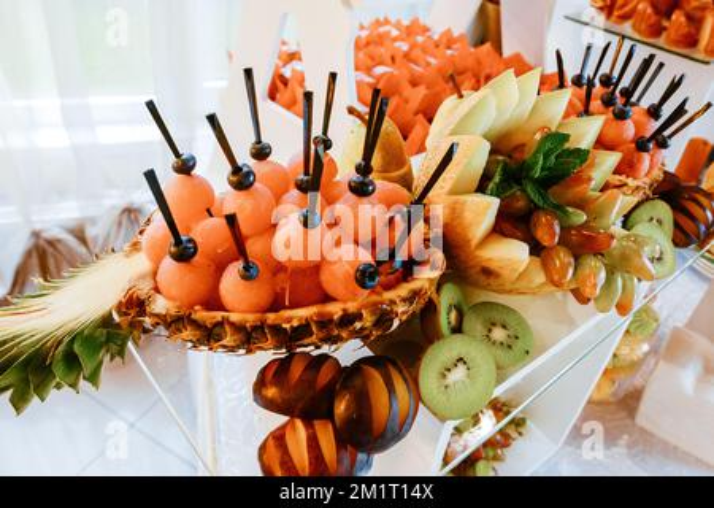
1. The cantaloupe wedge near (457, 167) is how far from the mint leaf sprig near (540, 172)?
5.2 centimetres.
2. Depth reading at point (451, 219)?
47.6 centimetres.
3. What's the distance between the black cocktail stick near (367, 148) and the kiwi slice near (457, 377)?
14.3 centimetres.
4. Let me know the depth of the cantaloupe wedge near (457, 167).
47.3 centimetres.
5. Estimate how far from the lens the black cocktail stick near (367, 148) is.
40.8 centimetres.
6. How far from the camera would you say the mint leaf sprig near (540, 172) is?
48.5 centimetres.
